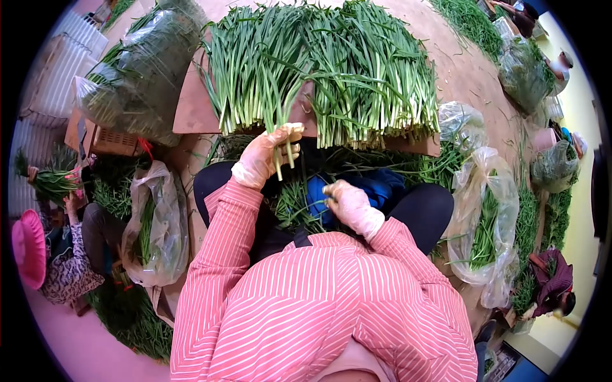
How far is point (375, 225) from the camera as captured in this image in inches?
13.38

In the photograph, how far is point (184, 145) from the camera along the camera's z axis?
0.779 m

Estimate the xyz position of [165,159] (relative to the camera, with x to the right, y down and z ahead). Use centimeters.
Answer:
(-73.4, -17.7, 79.4)

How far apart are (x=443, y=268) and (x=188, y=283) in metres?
1.143

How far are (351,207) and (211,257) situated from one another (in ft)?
0.878

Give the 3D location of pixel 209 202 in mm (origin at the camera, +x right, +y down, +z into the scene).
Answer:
(-180, 15, 322)

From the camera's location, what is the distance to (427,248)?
40.8 centimetres

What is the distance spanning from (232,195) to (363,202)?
0.807 feet

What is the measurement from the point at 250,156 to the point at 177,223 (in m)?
0.666

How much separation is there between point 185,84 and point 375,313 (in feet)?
2.248

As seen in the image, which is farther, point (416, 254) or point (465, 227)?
point (465, 227)

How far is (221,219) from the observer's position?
0.961 feet

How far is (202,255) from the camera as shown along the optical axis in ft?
0.930

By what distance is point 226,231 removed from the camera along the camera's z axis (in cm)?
29.1

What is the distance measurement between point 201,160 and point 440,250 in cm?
127.0

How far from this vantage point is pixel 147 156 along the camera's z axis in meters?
0.789

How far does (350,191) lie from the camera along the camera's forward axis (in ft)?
1.284

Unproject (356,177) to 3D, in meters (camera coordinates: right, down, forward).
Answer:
(0.142, -0.048, 0.567)

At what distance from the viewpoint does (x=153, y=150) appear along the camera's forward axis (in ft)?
2.588
